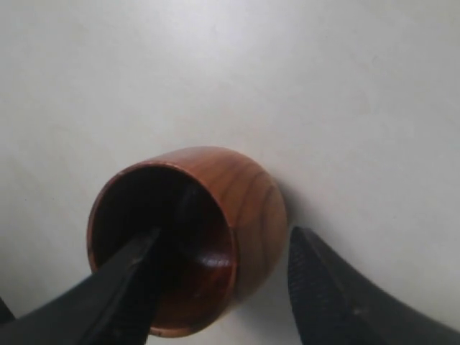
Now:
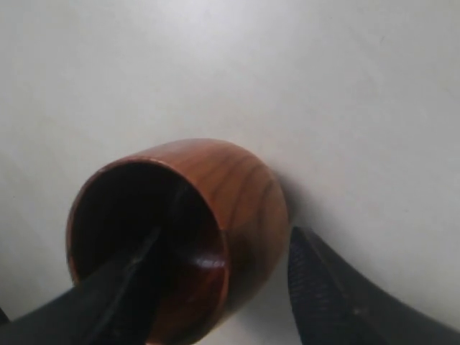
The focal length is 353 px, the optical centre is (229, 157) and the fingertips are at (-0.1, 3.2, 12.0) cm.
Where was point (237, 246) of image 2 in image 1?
[242, 244]
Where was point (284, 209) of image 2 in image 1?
[283, 213]
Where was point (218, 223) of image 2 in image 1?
[227, 221]
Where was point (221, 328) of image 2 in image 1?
[221, 323]
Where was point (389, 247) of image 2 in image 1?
[379, 250]
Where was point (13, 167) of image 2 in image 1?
[23, 172]
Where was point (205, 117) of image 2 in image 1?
[210, 127]
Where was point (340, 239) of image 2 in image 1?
[335, 242]
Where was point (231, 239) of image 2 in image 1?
[238, 235]
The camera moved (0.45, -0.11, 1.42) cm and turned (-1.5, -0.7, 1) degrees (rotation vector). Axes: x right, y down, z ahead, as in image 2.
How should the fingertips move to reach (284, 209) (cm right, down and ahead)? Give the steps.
Match in image 1: (283, 213)
Lens distortion: small
With the camera's turn undone = (283, 213) rotated by (1.5, 0.7, -1) degrees = (288, 203)
Parallax in y = 203 - 209 = -6 px, too small to triangulate
Depth by eye ≈ 15.5 cm
Right of the camera = (x - centre x) · depth / focal length = (284 - 229) · 15.5 / 353 = 2.4 cm
Down from the camera = (y - centre y) · depth / focal length = (209 - 157) · 15.5 / 353 = 2.3 cm
From the fingertips = (right, down, depth) - fingertips = (2.4, 2.3, 15.5) - (-0.1, 3.2, 12.0) = (2.5, -0.9, 3.5) cm
Between the fingers? no
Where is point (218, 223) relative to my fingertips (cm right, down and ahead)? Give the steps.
Match in image 1: (227, 221)
Lens distortion: small
With the camera's turn undone = (227, 221) rotated by (1.5, 0.7, -1) degrees = (232, 211)
Parallax in x = 232 - 218 = 14 px
Pixels from centre = 232 - 229 = 3 px
Depth = (focal length · move right - pixels from centre · move ahead) / parallax = (353 · 0.45 - 3 · 1.42) / 14 = (158.85 - 4.26) / 14 = 154.59 / 14 = 11.0 cm
Right of the camera = (x - centre x) · depth / focal length = (218 - 229) · 11.0 / 353 = -0.3 cm
Down from the camera = (y - centre y) · depth / focal length = (223 - 157) · 11.0 / 353 = 2.1 cm
From the fingertips = (right, down, depth) - fingertips = (-0.3, 2.1, 11.0) - (-0.1, 3.2, 12.0) = (-0.2, -1.1, -1.0) cm
Between the fingers? maybe
